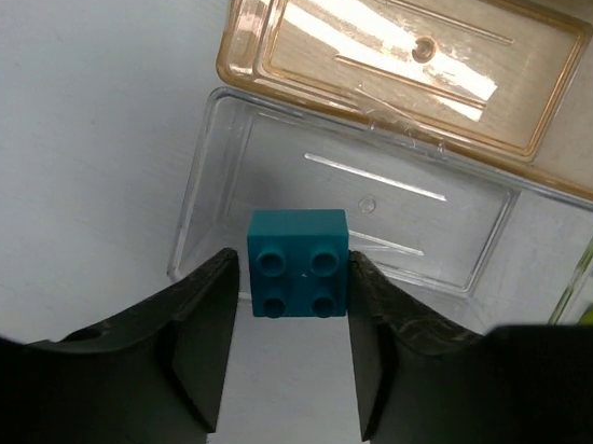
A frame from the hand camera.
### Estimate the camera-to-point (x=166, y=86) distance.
roughly 21.0cm

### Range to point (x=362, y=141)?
roughly 21.4cm

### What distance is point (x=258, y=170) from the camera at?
roughly 22.1cm

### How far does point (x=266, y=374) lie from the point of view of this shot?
roughly 25.9cm

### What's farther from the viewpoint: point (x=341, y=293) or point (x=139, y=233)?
point (x=139, y=233)

